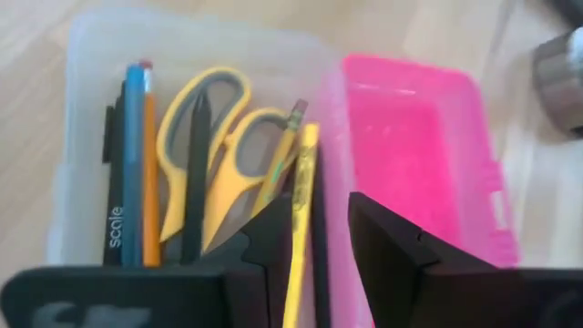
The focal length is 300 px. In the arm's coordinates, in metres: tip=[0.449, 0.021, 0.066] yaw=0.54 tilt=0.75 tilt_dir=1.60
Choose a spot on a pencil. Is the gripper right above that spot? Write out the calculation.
Pencil: pixel (150, 231)
Going straight down, the gripper lands at: (257, 226)
Error right in the image: about -0.056 m
Error up in the image: about -0.005 m
Image right, in the arm's axes = (cos(yaw), sin(yaw)) = (cos(0.54), sin(0.54)) = (0.858, 0.514)
Image up, in the arm's axes = (-sin(yaw), cos(yaw)) = (-0.514, 0.858)
Move = error right * image right + error up * image up = -0.056 * (0.858, 0.514) + (-0.005) * (-0.514, 0.858) = (-0.045, -0.033) m
Target = tip + move = (0.449, 0.021) + (-0.045, -0.033) = (0.404, -0.012) m
Distance to move = sqrt((-0.045)^2 + (-0.033)^2) = 0.056 m
Lined up (within 0.02 m)? 0.056 >= 0.02, so no
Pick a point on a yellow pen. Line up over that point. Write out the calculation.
Yellow pen: pixel (308, 142)
Going straight down, the gripper lands at: (257, 226)
Error right in the image: about 0.021 m
Error up in the image: about 0.047 m
Image right, in the arm's axes = (cos(yaw), sin(yaw)) = (cos(0.54), sin(0.54)) = (0.858, 0.514)
Image up, in the arm's axes = (-sin(yaw), cos(yaw)) = (-0.514, 0.858)
Move = error right * image right + error up * image up = 0.021 * (0.858, 0.514) + 0.047 * (-0.514, 0.858) = (-0.006, 0.051) m
Target = tip + move = (0.449, 0.021) + (-0.006, 0.051) = (0.443, 0.072) m
Distance to move = sqrt((-0.006)^2 + 0.051^2) = 0.051 m
Already lined up (within 0.02 m)? 0.051 >= 0.02, so no
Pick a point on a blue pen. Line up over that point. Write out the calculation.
Blue pen: pixel (134, 74)
Going straight down, the gripper lands at: (257, 226)
Error right in the image: about -0.073 m
Error up in the image: about 0.069 m
Image right, in the arm's axes = (cos(yaw), sin(yaw)) = (cos(0.54), sin(0.54)) = (0.858, 0.514)
Image up, in the arm's axes = (-sin(yaw), cos(yaw)) = (-0.514, 0.858)
Move = error right * image right + error up * image up = -0.073 * (0.858, 0.514) + 0.069 * (-0.514, 0.858) = (-0.098, 0.022) m
Target = tip + move = (0.449, 0.021) + (-0.098, 0.022) = (0.351, 0.043) m
Distance to move = sqrt((-0.098)^2 + 0.022^2) = 0.100 m
Already lined up (within 0.02 m)? 0.100 >= 0.02, so no
